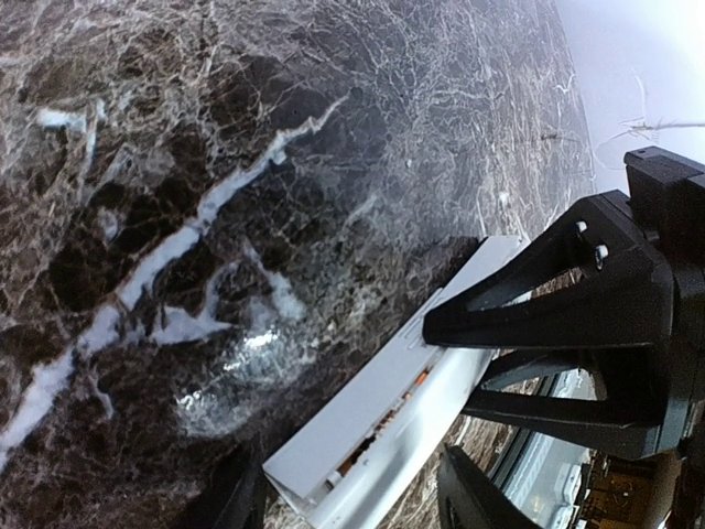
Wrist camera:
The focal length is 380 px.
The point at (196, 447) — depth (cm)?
Somewhere near 8.4 cm.
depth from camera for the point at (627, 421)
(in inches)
The point at (627, 421) sits about 3.6 in away.
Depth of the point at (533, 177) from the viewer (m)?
I'd say 0.256 m.
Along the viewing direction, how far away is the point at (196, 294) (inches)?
It's about 3.3 in away.
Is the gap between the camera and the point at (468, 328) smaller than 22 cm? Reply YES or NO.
YES
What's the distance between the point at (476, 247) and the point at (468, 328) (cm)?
Somewhere around 8.4 cm.
